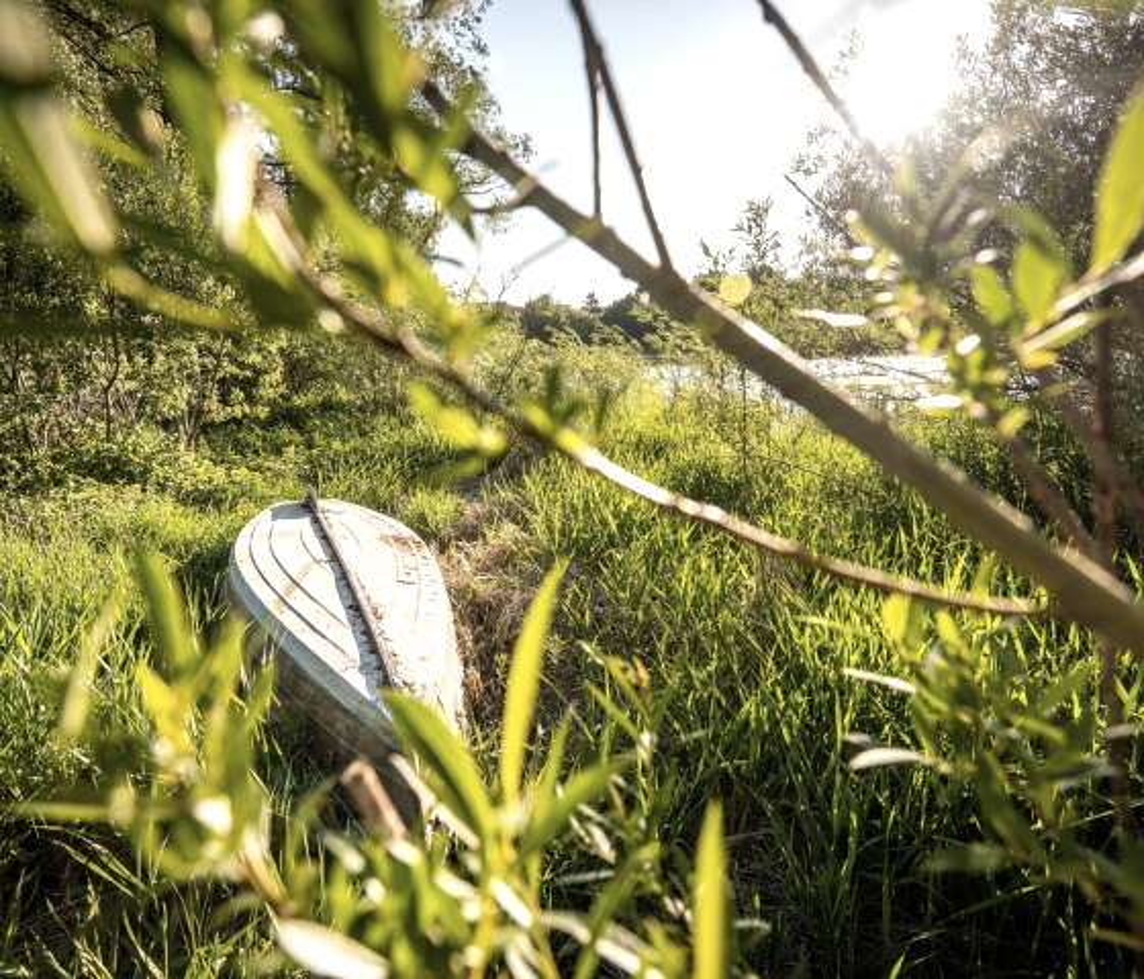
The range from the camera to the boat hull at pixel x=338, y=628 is 4.6 m.
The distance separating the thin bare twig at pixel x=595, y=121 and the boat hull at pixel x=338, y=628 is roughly 4.2 m.
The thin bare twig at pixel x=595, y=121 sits 0.6 m from the camera.
